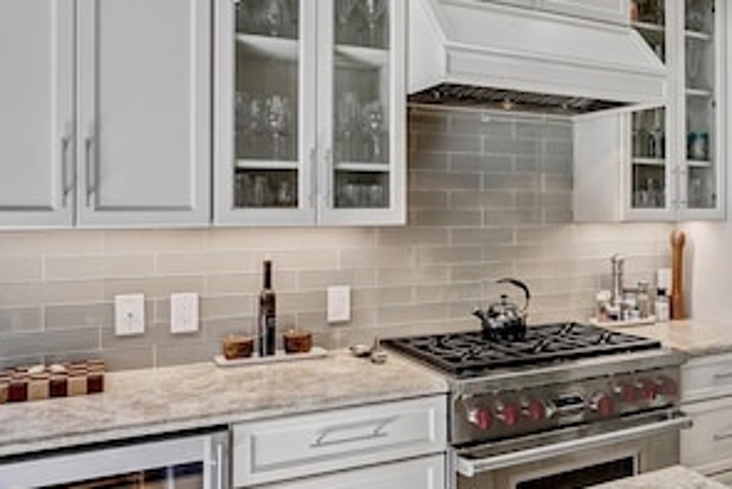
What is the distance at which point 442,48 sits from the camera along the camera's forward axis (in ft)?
7.71

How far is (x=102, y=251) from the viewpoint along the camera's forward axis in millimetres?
2611

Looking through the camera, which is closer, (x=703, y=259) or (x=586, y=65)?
(x=586, y=65)

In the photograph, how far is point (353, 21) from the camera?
258 cm

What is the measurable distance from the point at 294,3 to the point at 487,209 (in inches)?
44.0

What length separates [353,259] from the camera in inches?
114

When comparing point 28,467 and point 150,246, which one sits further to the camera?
point 150,246

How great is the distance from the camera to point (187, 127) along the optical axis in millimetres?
2367

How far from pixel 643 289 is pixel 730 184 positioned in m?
0.61

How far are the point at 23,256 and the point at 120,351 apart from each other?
40 cm

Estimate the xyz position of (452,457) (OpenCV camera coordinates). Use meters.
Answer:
(0.28, 0.64, 2.35)

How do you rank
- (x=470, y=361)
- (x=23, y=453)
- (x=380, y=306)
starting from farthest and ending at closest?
(x=380, y=306)
(x=470, y=361)
(x=23, y=453)

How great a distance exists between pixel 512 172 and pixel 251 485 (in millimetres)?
1594

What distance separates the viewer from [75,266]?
102 inches

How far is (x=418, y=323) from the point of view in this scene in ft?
9.82

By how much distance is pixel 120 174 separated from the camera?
232 cm

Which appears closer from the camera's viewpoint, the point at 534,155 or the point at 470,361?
the point at 470,361

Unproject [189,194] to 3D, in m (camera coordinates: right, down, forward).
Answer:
(-0.49, -0.15, 2.38)

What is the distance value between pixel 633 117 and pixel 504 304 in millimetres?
954

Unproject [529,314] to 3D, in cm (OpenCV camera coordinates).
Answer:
(70, 29, 318)

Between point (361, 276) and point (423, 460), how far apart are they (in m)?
0.80

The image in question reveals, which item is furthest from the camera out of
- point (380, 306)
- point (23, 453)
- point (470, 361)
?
point (380, 306)

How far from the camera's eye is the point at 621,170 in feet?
9.74
